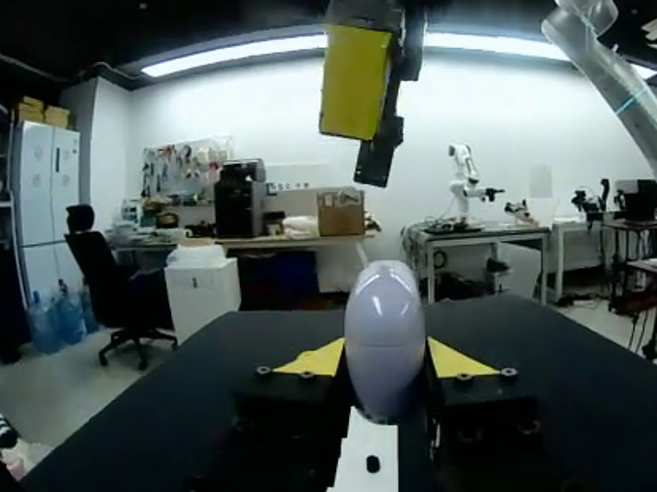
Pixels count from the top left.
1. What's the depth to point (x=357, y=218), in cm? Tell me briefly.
The distance from the camera to point (x=357, y=218) is 251 cm.
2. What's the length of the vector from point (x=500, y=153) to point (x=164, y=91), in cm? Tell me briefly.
From point (x=500, y=153) to point (x=164, y=91) it is 376 cm.
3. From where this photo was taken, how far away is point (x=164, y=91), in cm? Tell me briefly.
Point (x=164, y=91) appears at a camera distance of 327 cm.
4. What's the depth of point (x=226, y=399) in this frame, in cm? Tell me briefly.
In this image, the depth of point (x=226, y=399) is roughly 37 cm.
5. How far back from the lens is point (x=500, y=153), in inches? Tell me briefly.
The estimated depth of point (x=500, y=153) from the camera is 112 in.
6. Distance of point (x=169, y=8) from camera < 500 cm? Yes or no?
yes
